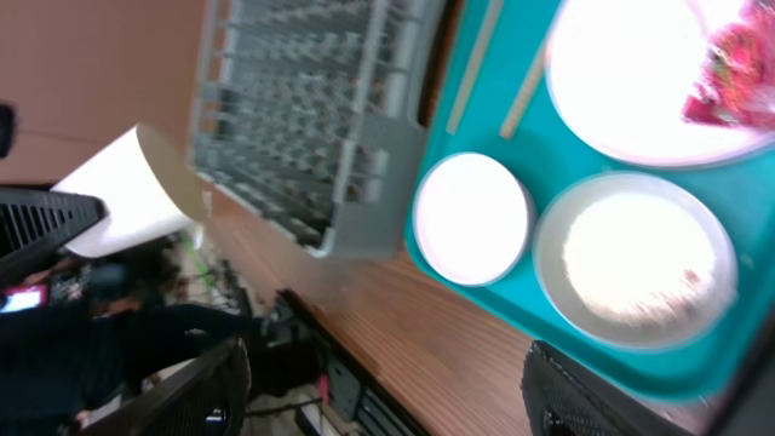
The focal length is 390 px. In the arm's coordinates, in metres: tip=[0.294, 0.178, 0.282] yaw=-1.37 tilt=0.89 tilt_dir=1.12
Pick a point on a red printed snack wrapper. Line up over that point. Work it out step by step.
Red printed snack wrapper: pixel (730, 101)
Going straight down, the gripper lands at: (647, 282)
Error right in the picture ≈ 0.053 m
Error up in the picture ≈ 0.124 m
Picture right, in the arm's axes = (cos(yaw), sin(yaw)) = (cos(-1.37), sin(-1.37)) = (0.199, -0.980)
Picture up, in the arm's axes = (-sin(yaw), cos(yaw)) = (0.980, 0.199)
Move = error right × picture right + error up × picture up = 0.053 × (0.199, -0.980) + 0.124 × (0.980, 0.199) = (0.132, -0.027) m
Goal = tip + move = (0.294, 0.178) + (0.132, -0.027) = (0.426, 0.151) m
Length of the move = √(0.132² + (-0.027)²) = 0.135 m
Lined up before the move (within 0.02 m)? 0.135 ≥ 0.02, so no
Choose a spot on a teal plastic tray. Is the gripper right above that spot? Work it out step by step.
Teal plastic tray: pixel (682, 373)
Going straight down, the gripper lands at: (647, 282)
Error right in the picture ≈ 0.018 m
Error up in the picture ≈ -0.065 m
Picture right, in the arm's axes = (cos(yaw), sin(yaw)) = (cos(-1.37), sin(-1.37)) = (0.199, -0.980)
Picture up, in the arm's axes = (-sin(yaw), cos(yaw)) = (0.980, 0.199)
Move = error right × picture right + error up × picture up = 0.018 × (0.199, -0.980) + (-0.065) × (0.980, 0.199) = (-0.060, -0.031) m
Goal = tip + move = (0.294, 0.178) + (-0.060, -0.031) = (0.234, 0.147) m
Length of the move = √((-0.060)² + (-0.031)²) = 0.068 m
Lined up (within 0.02 m)? 0.068 ≥ 0.02, so no
